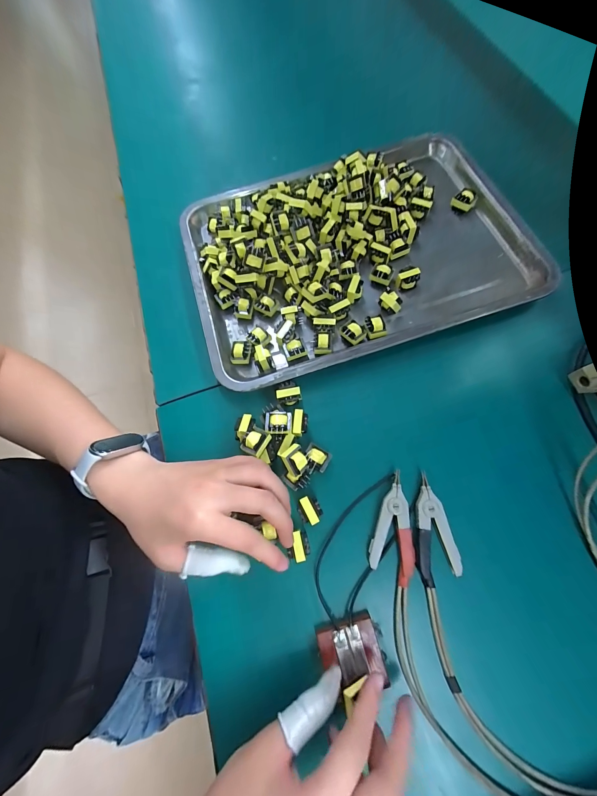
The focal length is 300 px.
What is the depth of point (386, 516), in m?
0.270
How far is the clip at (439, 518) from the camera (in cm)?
27.3
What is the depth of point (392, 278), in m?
0.341
